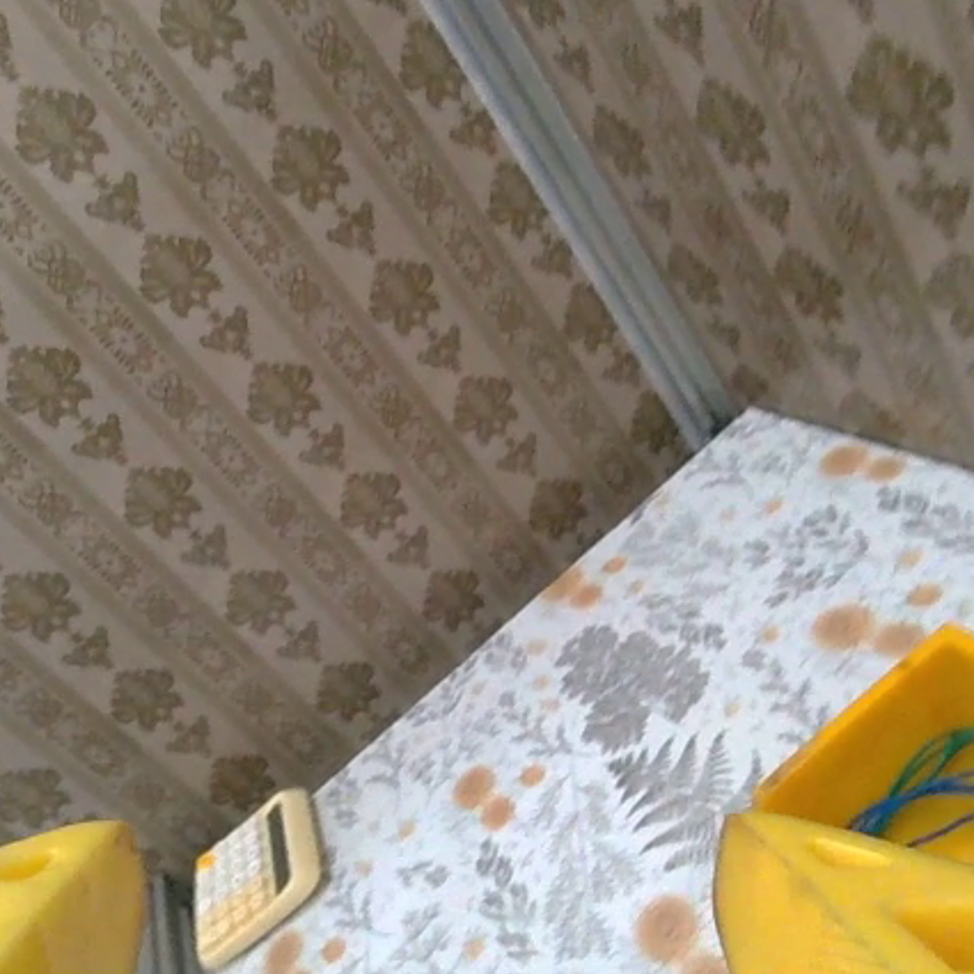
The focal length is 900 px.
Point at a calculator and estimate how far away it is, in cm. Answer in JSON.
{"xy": [255, 874], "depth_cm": 77.0}
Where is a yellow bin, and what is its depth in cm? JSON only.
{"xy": [963, 739], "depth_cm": 48.5}
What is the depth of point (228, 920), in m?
0.748
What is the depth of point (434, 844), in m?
0.704
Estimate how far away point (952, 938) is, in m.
0.072
